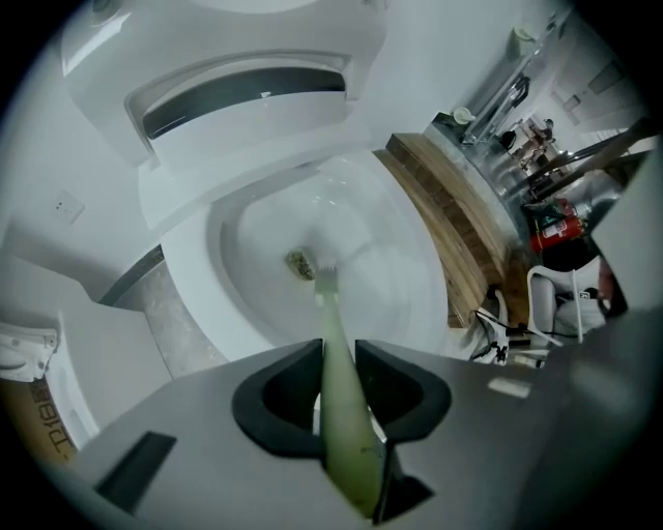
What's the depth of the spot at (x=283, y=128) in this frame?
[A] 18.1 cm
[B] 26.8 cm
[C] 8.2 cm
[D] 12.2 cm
[A]
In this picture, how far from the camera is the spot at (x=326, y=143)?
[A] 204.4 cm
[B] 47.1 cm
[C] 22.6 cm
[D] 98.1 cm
[C]
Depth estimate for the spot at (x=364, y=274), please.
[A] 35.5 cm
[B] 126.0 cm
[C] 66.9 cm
[A]
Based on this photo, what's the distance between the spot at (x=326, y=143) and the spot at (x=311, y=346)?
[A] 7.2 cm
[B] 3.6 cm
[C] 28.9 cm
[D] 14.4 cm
[C]
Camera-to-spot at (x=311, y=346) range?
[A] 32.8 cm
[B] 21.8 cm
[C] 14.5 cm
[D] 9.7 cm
[D]
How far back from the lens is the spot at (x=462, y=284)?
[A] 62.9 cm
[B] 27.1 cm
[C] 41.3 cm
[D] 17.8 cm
[A]
